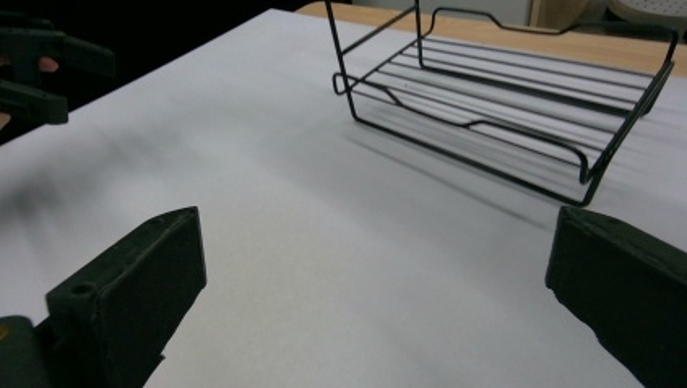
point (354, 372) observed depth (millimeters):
179
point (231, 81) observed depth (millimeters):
453
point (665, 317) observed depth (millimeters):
63
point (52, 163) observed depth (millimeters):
401
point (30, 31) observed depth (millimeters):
296
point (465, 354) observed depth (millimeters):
175
